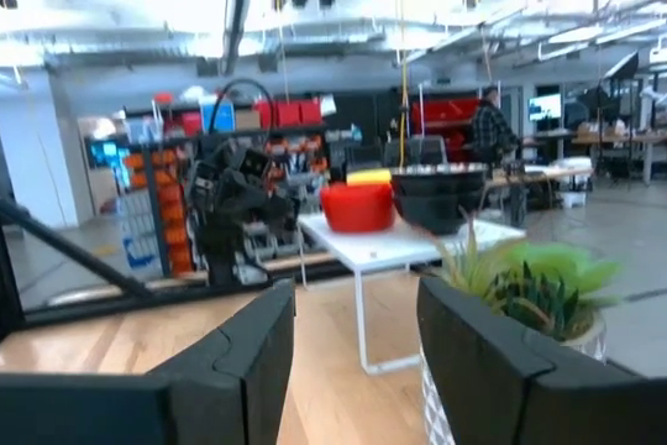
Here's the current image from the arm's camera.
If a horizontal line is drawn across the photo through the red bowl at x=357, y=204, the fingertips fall below it.
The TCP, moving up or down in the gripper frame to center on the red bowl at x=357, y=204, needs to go 107 mm down.
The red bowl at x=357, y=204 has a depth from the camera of 536 mm.
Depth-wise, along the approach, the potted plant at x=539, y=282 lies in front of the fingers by 142 mm.
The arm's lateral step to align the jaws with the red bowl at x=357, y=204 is 46 mm right.
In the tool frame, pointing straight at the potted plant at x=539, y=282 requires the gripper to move down.
